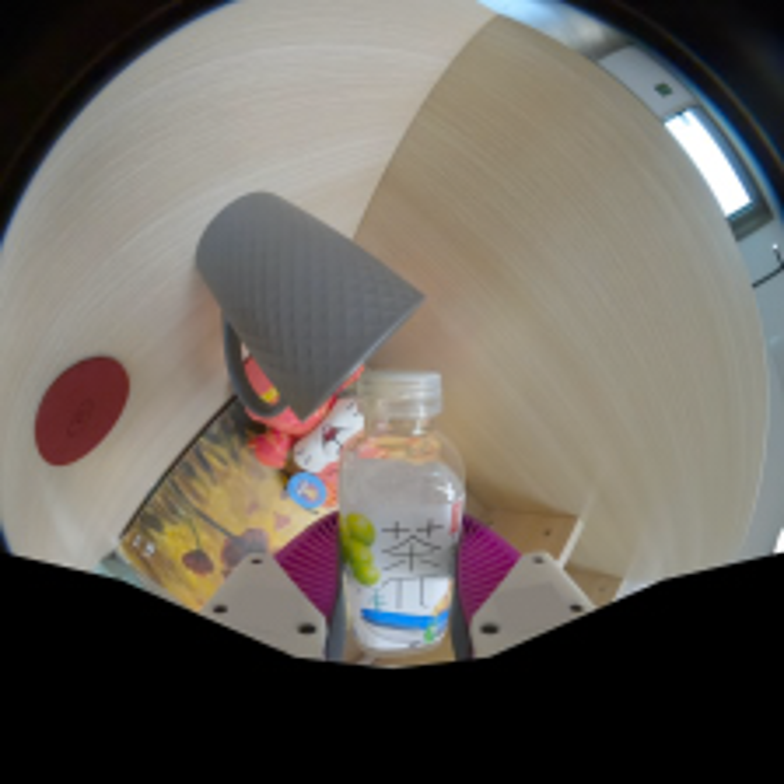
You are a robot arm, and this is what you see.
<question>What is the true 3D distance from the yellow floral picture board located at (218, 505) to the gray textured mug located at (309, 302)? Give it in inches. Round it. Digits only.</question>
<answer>14</answer>
